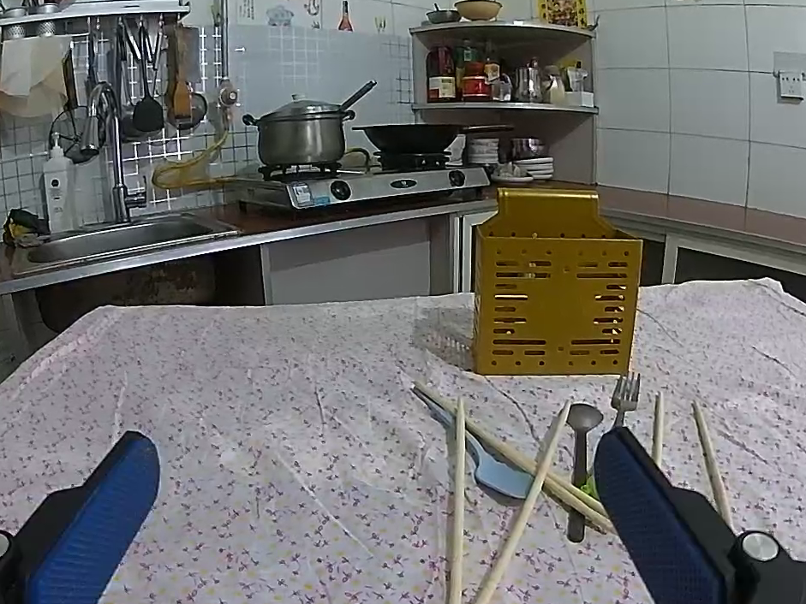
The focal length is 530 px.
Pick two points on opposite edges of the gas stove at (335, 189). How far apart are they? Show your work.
Physical size ≈ 76.2 cm
Edges: (236, 191), (487, 186)
Size in the image = √((487 - 236)² + (191 - 186)²) = 251 px
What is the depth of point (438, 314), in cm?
62.6
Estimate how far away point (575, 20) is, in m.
1.882
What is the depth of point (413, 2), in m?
1.925
